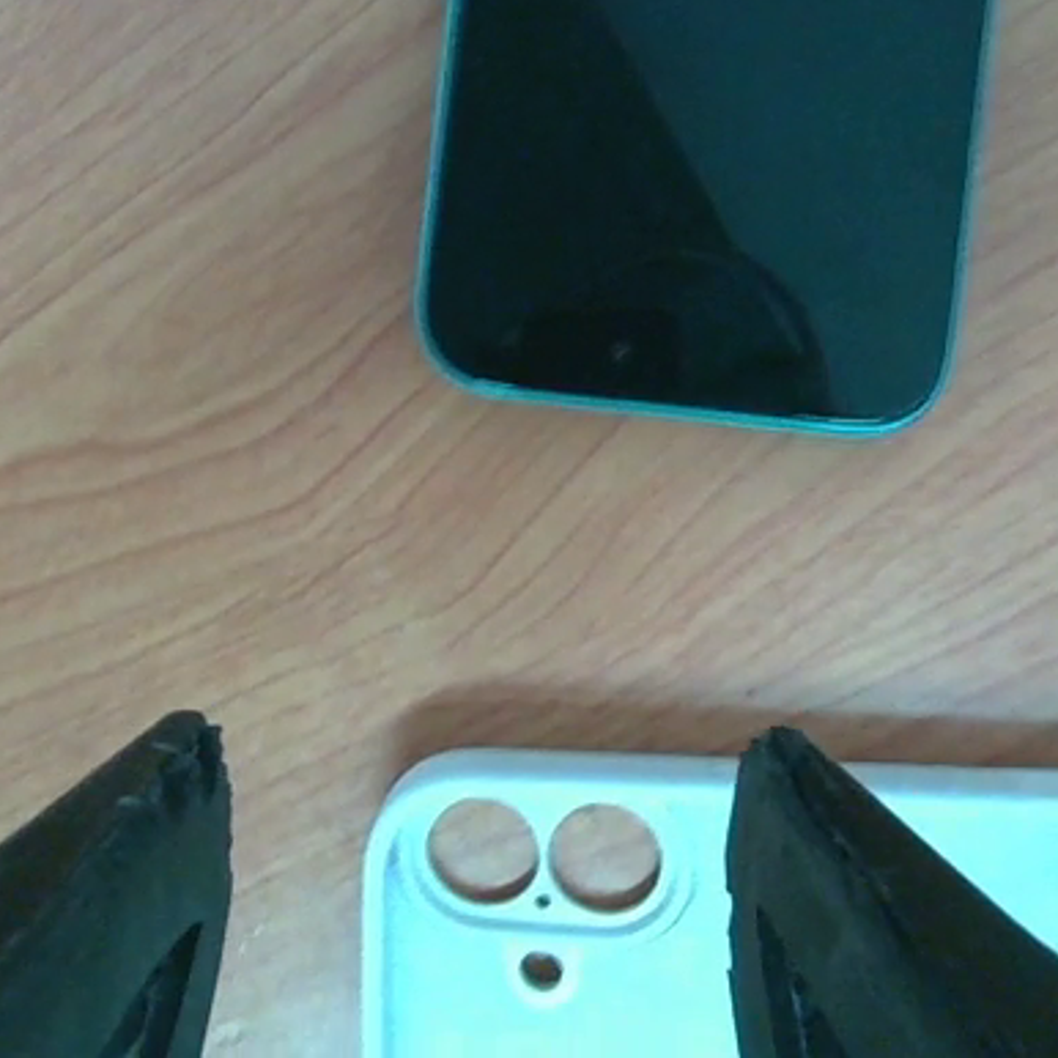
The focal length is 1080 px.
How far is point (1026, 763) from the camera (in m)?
0.149
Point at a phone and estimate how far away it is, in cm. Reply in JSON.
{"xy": [722, 31], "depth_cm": 14.3}
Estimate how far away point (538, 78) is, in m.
0.145
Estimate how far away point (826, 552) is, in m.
0.151
